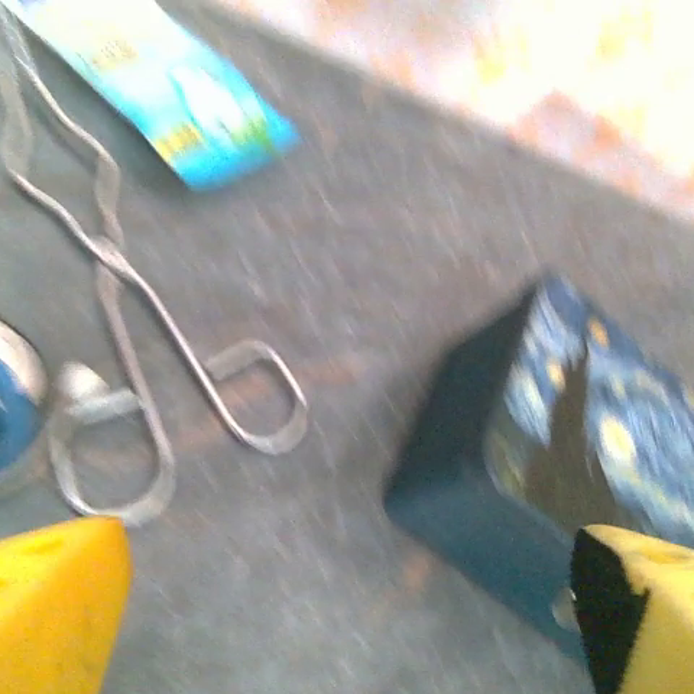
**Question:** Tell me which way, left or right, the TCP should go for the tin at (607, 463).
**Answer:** right

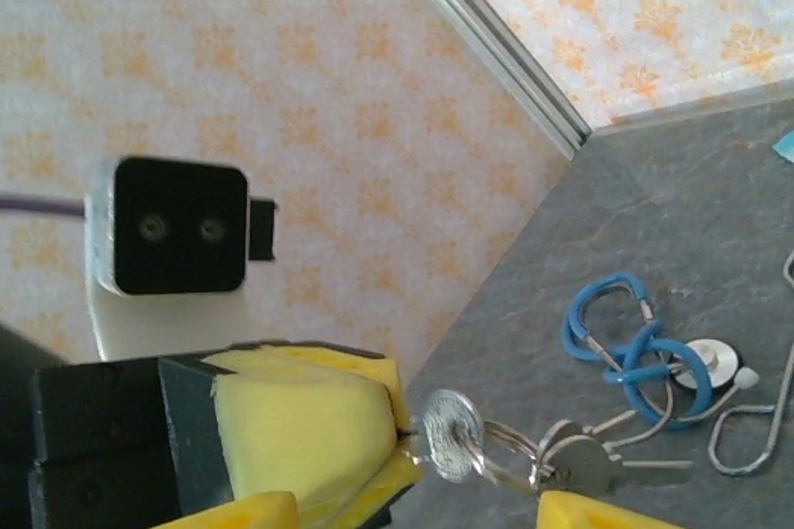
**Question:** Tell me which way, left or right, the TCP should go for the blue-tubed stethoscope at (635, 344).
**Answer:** right

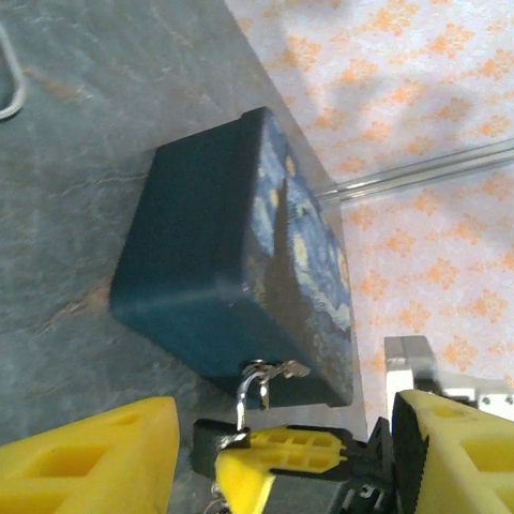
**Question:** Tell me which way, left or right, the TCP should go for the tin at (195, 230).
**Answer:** left

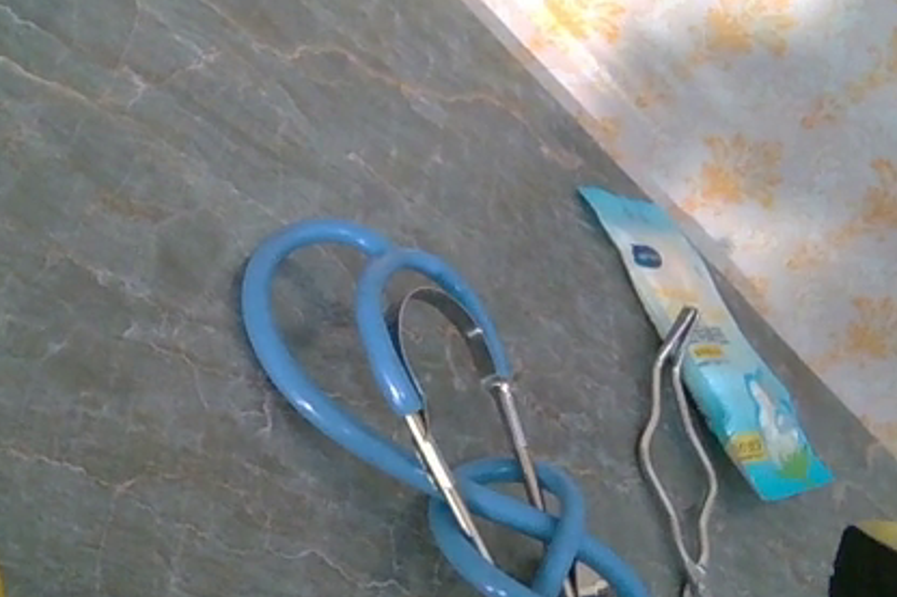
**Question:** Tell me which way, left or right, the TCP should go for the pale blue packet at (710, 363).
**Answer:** right

